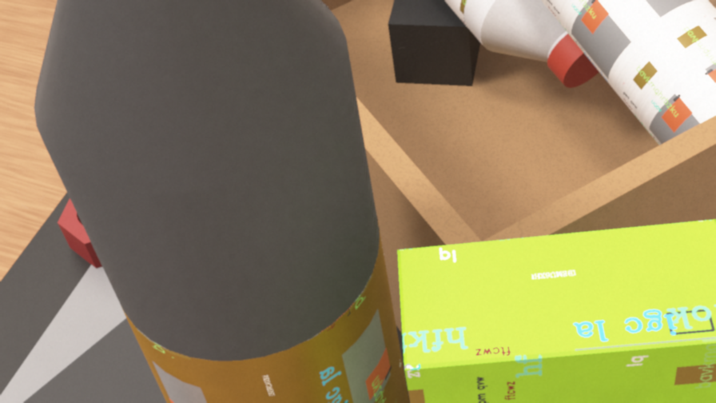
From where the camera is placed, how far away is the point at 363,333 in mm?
372

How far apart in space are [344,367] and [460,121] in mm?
268

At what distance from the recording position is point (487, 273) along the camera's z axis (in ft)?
1.009

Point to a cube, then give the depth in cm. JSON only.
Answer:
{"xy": [431, 44], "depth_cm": 61.3}

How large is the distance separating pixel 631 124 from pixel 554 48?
7.5 centimetres

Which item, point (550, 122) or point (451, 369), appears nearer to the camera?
point (451, 369)

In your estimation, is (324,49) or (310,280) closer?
(324,49)

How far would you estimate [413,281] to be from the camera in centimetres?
30.9

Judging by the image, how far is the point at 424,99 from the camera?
0.629 metres

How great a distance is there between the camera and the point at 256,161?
11.50 inches

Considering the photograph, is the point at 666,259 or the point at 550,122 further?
the point at 550,122

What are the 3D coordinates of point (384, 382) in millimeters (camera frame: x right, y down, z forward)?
(9, 63, 404)

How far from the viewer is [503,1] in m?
0.551

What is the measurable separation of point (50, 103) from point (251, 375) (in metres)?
0.106

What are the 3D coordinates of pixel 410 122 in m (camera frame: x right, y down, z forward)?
(0.028, -0.042, 0.619)

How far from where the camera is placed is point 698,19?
470mm

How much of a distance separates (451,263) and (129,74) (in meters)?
0.098

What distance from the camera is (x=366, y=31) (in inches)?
26.44
